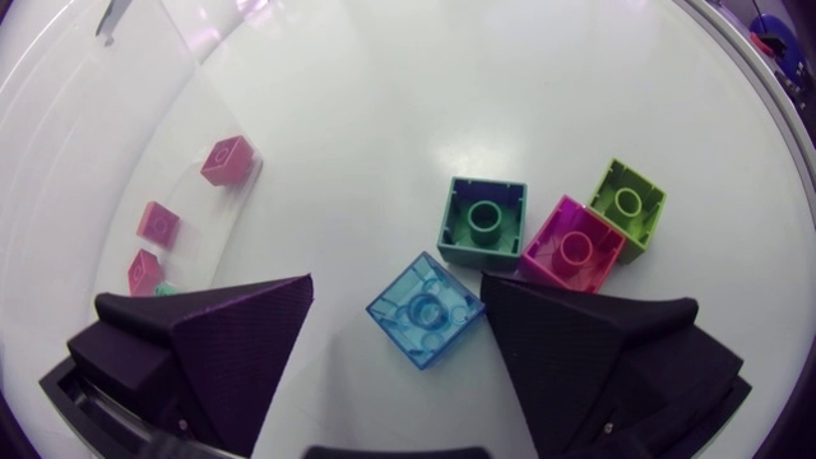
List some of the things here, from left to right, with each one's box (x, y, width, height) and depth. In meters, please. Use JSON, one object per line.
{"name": "pink toy block", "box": [136, 201, 44, 48], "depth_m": 0.119}
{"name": "pink toy block", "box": [200, 135, 54, 51], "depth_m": 0.170}
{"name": "translucent blue toy block", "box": [367, 252, 117, 118], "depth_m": 0.095}
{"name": "teal toy block", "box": [437, 177, 90, 93], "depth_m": 0.116}
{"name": "magenta toy block", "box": [519, 195, 106, 97], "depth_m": 0.095}
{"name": "teal toy block", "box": [589, 158, 78, 106], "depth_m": 0.091}

